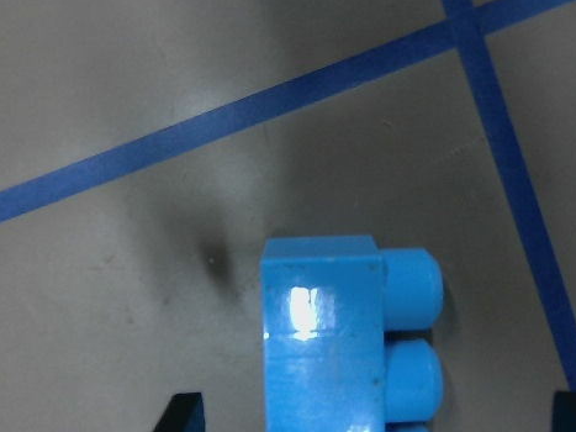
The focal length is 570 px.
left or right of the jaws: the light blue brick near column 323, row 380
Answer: left
